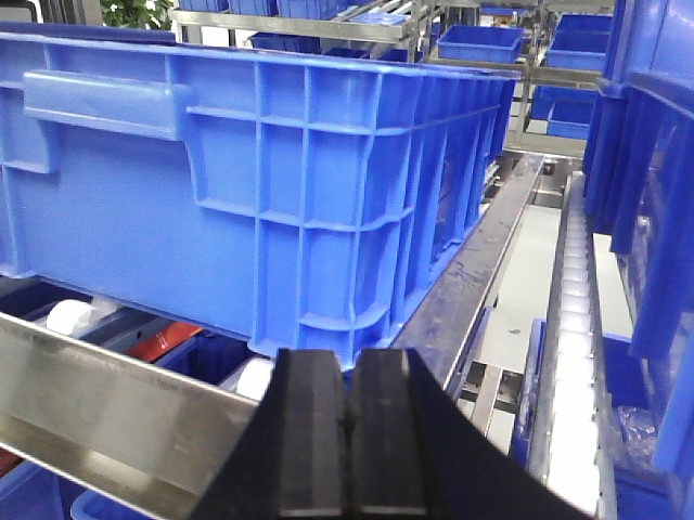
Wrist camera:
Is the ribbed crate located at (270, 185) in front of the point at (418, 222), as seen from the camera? Yep.
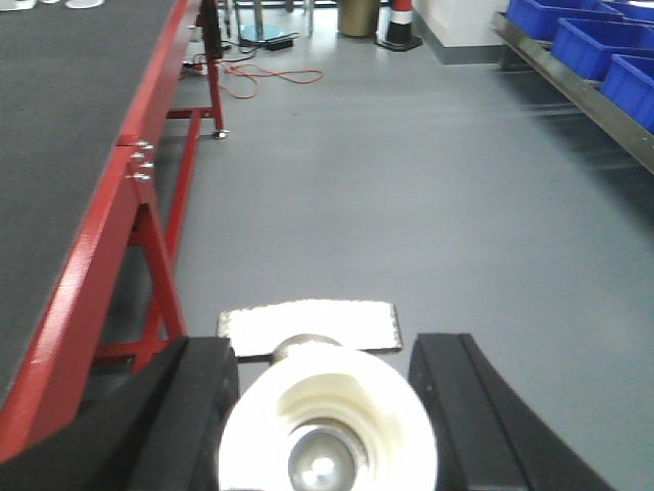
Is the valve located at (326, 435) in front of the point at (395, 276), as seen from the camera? Yep.
